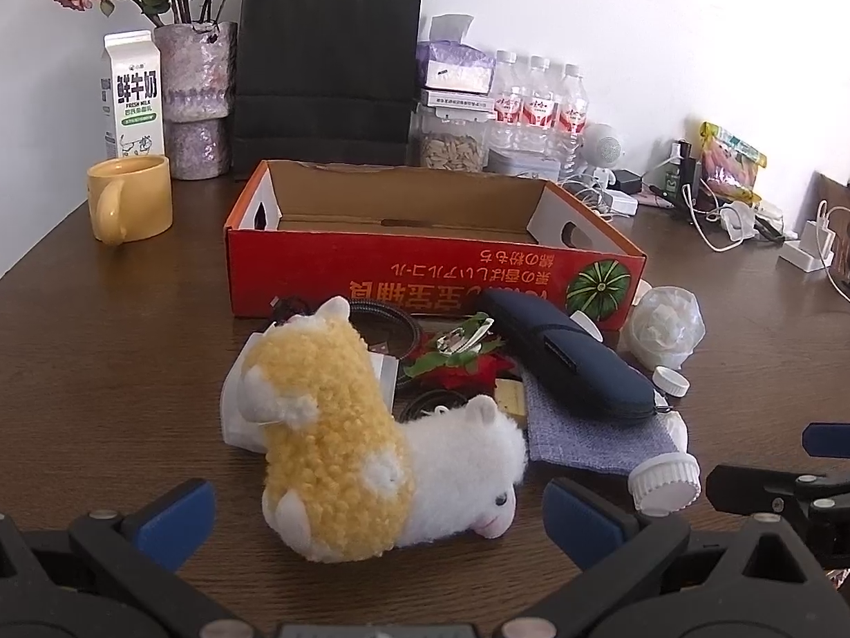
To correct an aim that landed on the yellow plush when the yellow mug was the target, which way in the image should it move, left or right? Left
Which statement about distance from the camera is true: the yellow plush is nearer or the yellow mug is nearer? The yellow plush is nearer
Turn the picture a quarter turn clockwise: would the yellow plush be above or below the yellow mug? Below
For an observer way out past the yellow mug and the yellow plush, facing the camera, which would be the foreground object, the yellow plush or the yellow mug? The yellow mug
